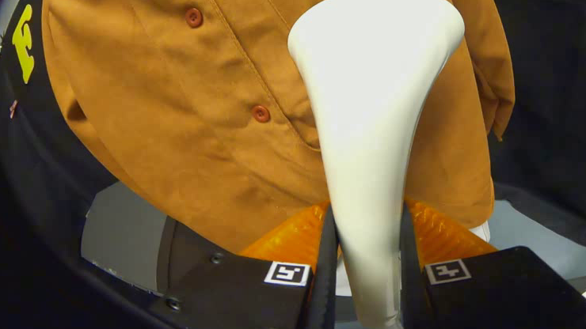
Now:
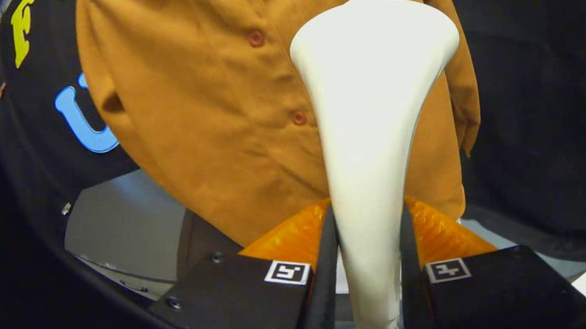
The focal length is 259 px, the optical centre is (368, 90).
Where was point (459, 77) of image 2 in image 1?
[486, 45]
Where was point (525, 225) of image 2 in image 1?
[559, 208]
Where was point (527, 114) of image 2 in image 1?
[565, 85]
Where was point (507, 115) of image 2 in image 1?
[542, 86]
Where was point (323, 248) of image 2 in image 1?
on the gripper
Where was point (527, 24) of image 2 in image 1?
out of view
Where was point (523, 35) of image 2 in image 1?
out of view
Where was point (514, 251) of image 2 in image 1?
on the gripper
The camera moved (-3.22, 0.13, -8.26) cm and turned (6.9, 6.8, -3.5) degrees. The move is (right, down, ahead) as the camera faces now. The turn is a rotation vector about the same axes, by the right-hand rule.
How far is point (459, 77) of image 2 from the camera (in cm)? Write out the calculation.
In image 1: (486, 45)
Lens distortion: too large to triangulate
Depth by eye: about 33.7 cm
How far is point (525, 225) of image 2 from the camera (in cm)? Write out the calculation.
In image 1: (559, 208)
Lens distortion: too large to triangulate
Depth by eye: about 69.8 cm
